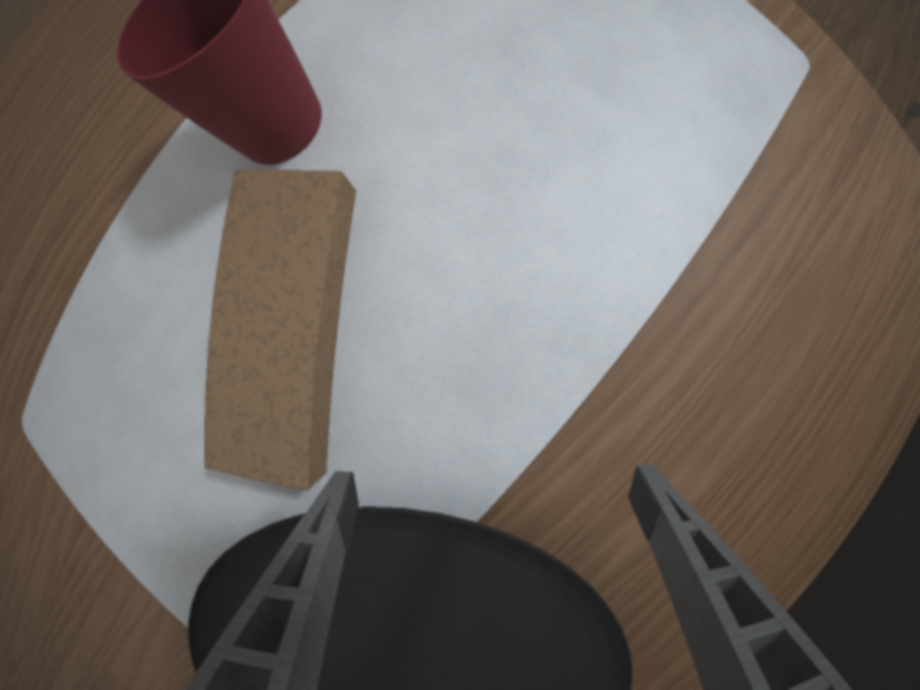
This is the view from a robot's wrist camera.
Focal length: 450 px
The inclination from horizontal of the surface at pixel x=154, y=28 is 89 degrees.
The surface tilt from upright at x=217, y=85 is 1 degree.
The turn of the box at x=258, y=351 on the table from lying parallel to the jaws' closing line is 83 degrees.
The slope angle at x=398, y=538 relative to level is 0 degrees.
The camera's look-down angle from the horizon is 89 degrees.
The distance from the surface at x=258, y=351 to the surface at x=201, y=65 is 127 millimetres.
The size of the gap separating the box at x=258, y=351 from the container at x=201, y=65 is 12 millimetres.
